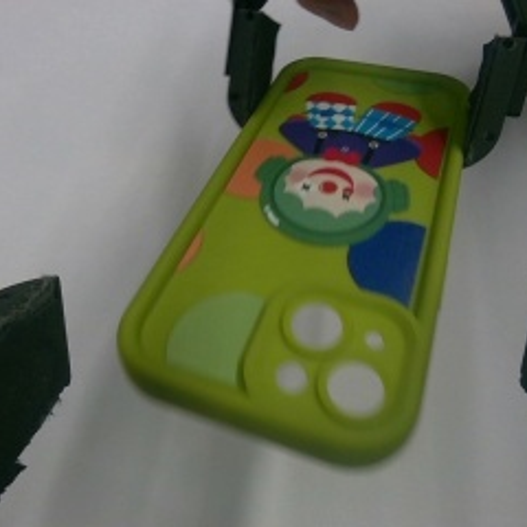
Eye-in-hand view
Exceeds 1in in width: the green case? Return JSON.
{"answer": true}
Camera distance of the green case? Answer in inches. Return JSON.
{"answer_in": 4.7}
